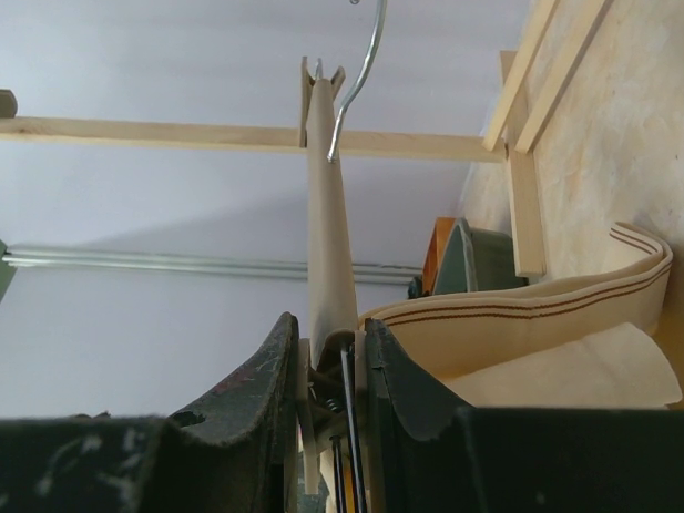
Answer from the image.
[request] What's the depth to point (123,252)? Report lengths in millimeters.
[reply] 1024mm
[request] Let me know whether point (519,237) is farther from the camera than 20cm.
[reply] Yes
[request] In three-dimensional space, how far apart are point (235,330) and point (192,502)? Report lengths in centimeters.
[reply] 96.4cm
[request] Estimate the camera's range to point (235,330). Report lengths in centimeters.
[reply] 97.1cm
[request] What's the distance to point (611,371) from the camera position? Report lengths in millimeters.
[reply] 186mm
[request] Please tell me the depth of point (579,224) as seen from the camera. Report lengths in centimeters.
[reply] 35.5cm
